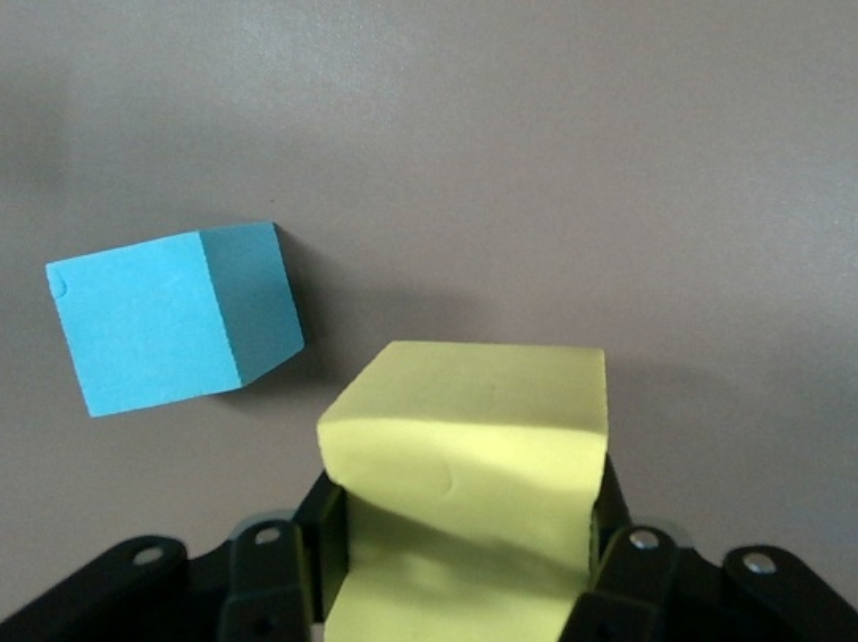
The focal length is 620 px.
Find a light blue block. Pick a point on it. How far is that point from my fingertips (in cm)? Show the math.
Where the fingertips would meet: pixel (472, 500), depth ≈ 16.4 cm
Light blue block: pixel (173, 316), depth ≈ 22.0 cm
Ahead = object depth − fingertip depth = 22.0 − 16.4 = 5.6 cm
Right of the fingertips ≈ -11.1 cm
Down from the fingertips ≈ -4.5 cm
Straight-line distance = √(ahead² + right² + down²) = √(5.6² + (-11.1)² + (-4.5)²) = 13.2 cm
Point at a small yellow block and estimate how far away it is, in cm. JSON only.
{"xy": [467, 436], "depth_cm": 12.7}
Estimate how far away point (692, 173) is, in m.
0.261
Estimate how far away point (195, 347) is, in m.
0.220
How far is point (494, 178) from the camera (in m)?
0.266
